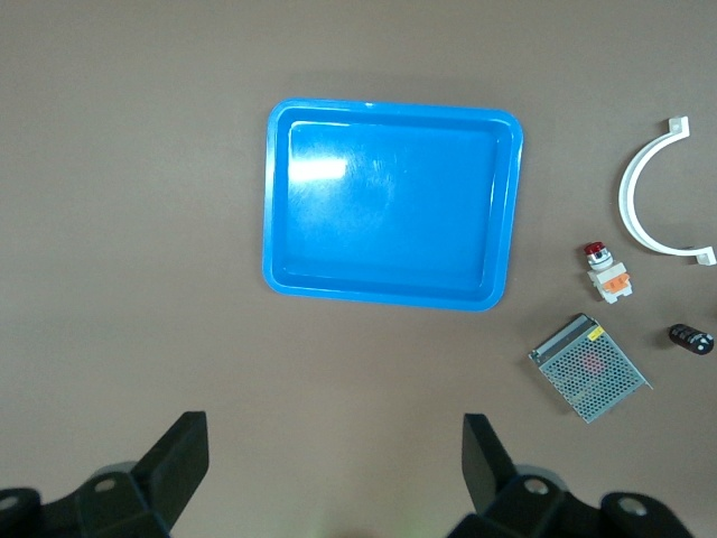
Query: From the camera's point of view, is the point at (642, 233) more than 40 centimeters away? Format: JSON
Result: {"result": true}
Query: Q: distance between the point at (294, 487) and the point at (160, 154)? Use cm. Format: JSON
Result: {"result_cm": 54.9}
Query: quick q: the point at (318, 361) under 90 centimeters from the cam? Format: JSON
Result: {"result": true}
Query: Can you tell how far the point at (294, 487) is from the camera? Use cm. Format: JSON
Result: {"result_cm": 69.2}
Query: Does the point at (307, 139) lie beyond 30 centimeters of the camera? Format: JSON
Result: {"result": true}
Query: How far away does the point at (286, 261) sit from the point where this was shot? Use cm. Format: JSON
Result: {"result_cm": 63.0}
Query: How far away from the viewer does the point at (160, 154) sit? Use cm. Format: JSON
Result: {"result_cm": 61.8}
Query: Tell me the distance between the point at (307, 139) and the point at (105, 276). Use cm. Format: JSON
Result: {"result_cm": 37.1}
